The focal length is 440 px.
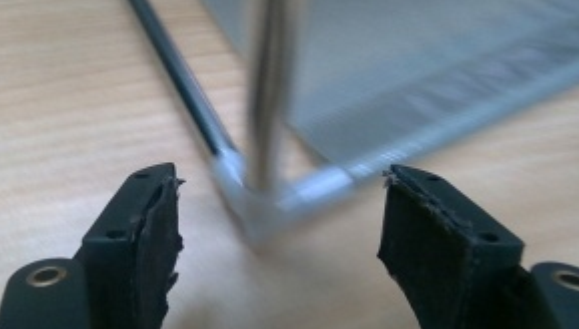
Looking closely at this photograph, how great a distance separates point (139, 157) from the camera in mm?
143

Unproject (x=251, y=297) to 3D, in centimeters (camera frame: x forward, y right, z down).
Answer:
(12.1, -1.1, 3.8)

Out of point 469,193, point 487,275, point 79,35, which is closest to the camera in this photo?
point 487,275

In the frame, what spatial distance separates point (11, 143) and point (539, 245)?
17.5 centimetres

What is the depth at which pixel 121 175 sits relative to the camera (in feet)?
0.454

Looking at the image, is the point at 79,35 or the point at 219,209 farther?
the point at 79,35

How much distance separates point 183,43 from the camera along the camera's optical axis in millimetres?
176

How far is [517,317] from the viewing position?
0.225ft

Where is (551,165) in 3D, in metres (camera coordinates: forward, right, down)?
(0.159, 0.089, 0.000)

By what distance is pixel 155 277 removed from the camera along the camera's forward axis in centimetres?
7.6

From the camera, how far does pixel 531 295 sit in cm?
6.7

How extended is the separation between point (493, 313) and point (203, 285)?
76 millimetres

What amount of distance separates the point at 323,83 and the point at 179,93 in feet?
0.181

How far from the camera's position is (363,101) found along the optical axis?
0.167 meters

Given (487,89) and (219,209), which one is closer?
(219,209)

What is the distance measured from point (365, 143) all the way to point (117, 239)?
0.348 feet

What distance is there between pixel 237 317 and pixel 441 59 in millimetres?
131

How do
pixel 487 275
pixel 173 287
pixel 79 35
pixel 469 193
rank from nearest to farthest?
pixel 487 275, pixel 173 287, pixel 469 193, pixel 79 35

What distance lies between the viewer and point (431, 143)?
0.159 metres

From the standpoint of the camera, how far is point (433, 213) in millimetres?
81

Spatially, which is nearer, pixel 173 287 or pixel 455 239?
pixel 455 239

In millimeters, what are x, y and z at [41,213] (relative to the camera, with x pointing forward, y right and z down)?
(128, -78, 15)

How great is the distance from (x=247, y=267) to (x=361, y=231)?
3.7 cm
